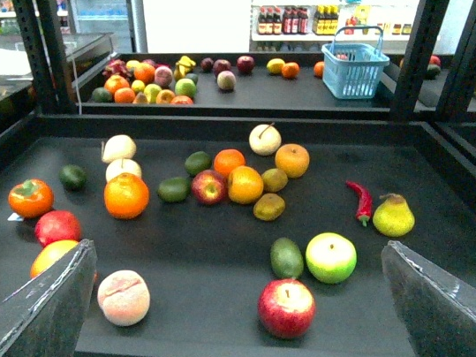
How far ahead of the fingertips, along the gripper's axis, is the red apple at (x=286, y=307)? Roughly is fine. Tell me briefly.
26 cm forward.
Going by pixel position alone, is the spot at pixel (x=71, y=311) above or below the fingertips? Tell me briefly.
In the picture, the spot at pixel (x=71, y=311) is below the fingertips.
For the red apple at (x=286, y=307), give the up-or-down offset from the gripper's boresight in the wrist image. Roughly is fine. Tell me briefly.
34 cm down.
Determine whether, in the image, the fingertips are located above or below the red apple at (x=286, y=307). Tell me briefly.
In the image, the fingertips are above the red apple at (x=286, y=307).
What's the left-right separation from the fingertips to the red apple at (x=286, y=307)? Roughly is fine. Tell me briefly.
Estimate: 10 cm to the right.
